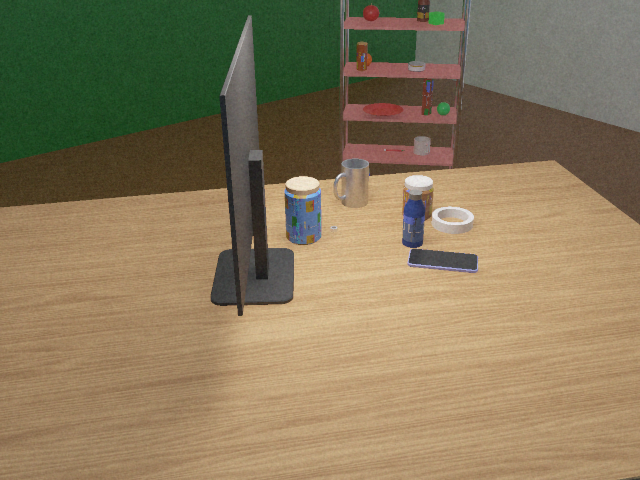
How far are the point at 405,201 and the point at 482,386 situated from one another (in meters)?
0.63

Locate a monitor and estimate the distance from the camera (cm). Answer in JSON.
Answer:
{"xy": [247, 198], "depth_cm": 127.7}

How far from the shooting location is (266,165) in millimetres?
4069

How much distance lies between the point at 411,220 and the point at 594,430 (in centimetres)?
62.8

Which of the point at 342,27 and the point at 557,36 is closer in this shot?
the point at 342,27

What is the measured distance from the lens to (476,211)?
1.72m

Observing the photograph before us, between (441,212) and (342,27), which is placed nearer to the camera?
(441,212)

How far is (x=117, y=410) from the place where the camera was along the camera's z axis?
1095mm

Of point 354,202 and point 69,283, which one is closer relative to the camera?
point 69,283

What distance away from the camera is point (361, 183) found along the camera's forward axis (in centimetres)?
171.6

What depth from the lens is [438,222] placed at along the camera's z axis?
1623 millimetres

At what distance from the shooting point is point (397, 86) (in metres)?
5.54

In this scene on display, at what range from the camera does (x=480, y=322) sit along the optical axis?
1297mm

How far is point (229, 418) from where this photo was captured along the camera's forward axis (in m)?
1.08

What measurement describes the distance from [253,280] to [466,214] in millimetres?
575

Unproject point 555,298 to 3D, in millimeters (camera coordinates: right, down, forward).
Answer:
(478, 119, 1367)

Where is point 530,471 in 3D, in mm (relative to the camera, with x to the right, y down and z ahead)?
(305, 335, 974)

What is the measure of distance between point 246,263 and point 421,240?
0.50 meters
